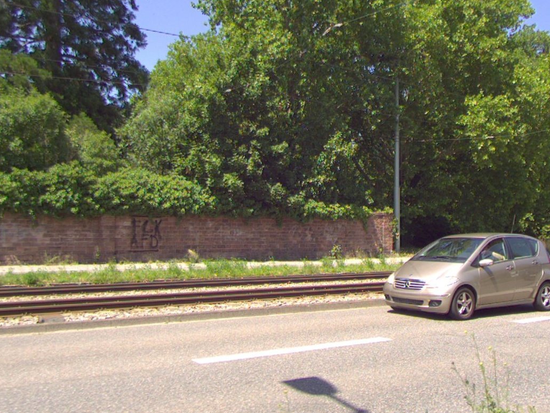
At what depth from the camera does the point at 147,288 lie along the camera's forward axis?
11.9m

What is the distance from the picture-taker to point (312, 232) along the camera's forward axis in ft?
86.4

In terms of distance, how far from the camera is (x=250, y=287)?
1152 centimetres

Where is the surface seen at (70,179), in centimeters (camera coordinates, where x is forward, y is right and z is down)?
(2025, -783, -99)

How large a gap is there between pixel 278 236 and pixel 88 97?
38.1 feet

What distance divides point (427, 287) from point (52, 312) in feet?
23.2

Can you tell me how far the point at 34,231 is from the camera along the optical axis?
2029 cm

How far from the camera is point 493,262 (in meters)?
10.2

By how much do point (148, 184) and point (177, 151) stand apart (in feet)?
10.9

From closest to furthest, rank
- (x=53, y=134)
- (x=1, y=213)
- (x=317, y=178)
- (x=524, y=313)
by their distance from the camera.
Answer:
(x=524, y=313)
(x=1, y=213)
(x=53, y=134)
(x=317, y=178)

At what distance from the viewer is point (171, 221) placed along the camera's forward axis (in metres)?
22.8

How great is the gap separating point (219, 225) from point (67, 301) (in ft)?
47.2

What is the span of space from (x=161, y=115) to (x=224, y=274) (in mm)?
12697

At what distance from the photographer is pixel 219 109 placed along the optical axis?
2334 cm

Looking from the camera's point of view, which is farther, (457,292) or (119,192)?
(119,192)

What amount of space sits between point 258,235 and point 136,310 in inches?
628

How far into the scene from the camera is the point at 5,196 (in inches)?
766

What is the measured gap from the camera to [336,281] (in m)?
14.6

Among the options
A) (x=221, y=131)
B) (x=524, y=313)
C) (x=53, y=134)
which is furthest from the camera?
(x=221, y=131)

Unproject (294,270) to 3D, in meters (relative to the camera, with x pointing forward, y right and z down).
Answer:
(17.48, 0.65, 2.05)

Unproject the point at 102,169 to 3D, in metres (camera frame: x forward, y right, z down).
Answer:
(21.84, -7.14, -1.48)

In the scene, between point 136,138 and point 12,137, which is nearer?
point 12,137

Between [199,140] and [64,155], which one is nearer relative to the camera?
[64,155]
